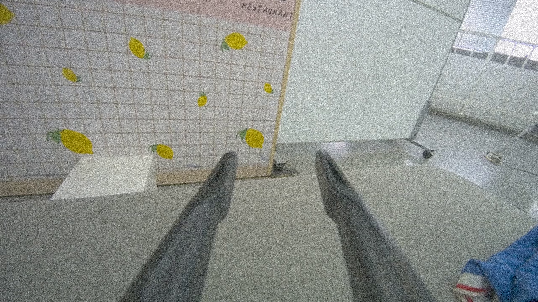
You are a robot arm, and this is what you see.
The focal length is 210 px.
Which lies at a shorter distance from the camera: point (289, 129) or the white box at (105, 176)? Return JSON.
{"result": "white box at (105, 176)"}
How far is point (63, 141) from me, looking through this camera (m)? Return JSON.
{"result_m": 0.622}
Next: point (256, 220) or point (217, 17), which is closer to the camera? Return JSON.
{"result": "point (256, 220)"}
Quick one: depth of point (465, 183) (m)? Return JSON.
{"result_m": 0.451}
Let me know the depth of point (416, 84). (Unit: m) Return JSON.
{"result_m": 1.315}
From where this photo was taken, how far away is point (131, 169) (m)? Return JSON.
{"result_m": 0.659}
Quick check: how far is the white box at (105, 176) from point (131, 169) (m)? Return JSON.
{"result_m": 0.071}
